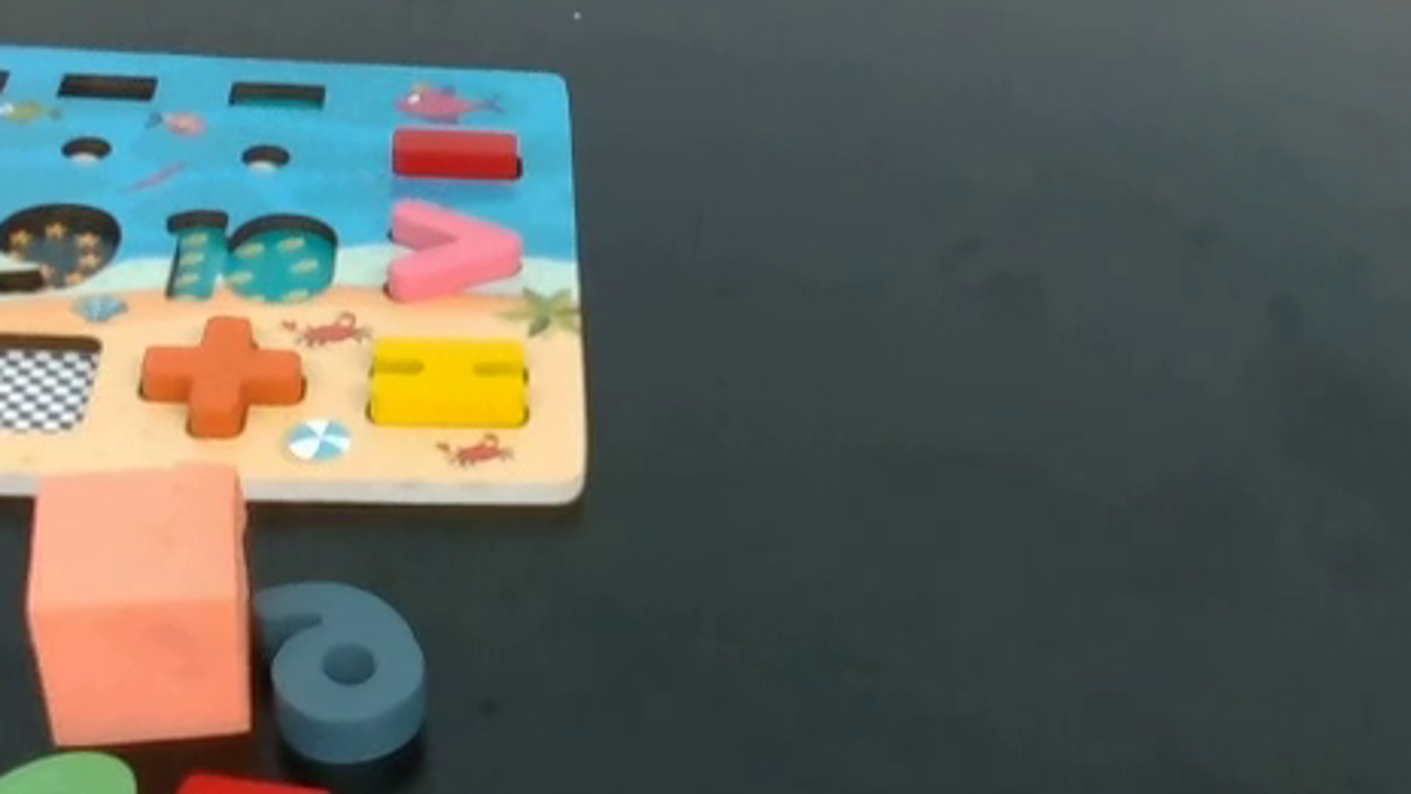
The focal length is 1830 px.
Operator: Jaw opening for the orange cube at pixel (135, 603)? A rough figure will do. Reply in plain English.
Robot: Something like 3 cm.
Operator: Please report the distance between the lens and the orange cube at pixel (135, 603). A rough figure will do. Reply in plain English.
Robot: 28 cm from the camera.
